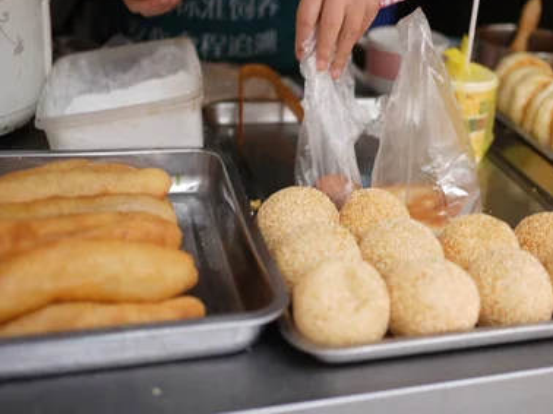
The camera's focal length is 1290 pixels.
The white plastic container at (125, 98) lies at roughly 124 centimeters from the camera.
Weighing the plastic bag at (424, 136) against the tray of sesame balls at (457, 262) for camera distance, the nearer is the tray of sesame balls.
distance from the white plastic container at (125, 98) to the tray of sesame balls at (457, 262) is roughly 38 centimeters
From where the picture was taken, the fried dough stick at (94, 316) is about 95 centimeters away.
